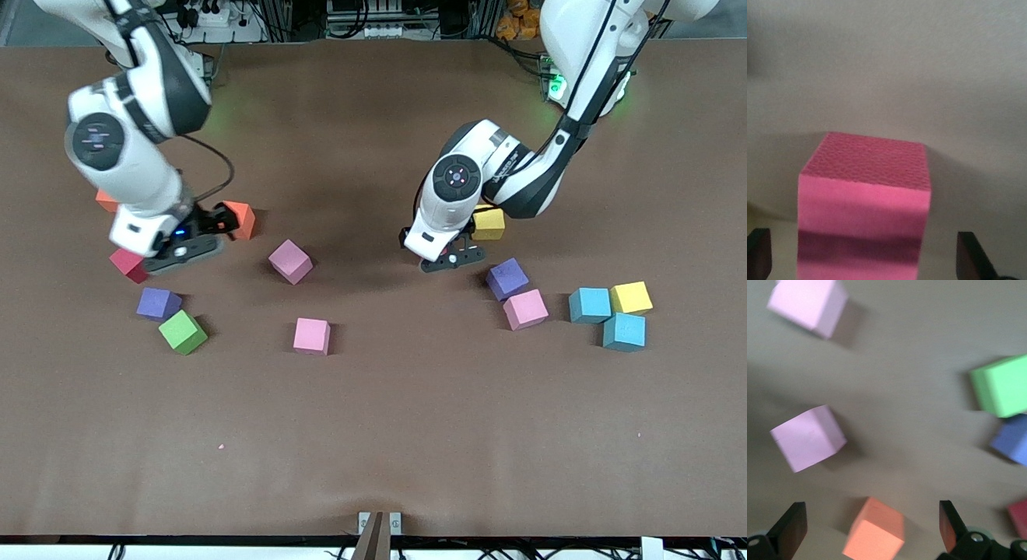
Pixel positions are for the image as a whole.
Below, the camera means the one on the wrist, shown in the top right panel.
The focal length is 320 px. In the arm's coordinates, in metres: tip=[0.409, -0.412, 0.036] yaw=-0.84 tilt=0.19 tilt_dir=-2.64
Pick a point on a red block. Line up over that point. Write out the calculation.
Red block: pixel (863, 214)
Spot straight below the gripper: (864, 246)
Error right in the image ≈ 0.003 m
Error up in the image ≈ 0.032 m
Image right, in the arm's axes = (cos(yaw), sin(yaw)) = (cos(-0.84), sin(-0.84)) = (0.667, -0.745)
Image up, in the arm's axes = (-sin(yaw), cos(yaw)) = (0.745, 0.667)
Move = error right × image right + error up × image up = 0.003 × (0.667, -0.745) + 0.032 × (0.745, 0.667) = (0.026, 0.019) m
New position = tip + move = (0.409, -0.412) + (0.026, 0.019) = (0.435, -0.393) m
Length of the move = √(0.026² + 0.019²) = 0.032 m
Lined up to begin with (within 0.02 m)? 0.032 ≥ 0.02, so no
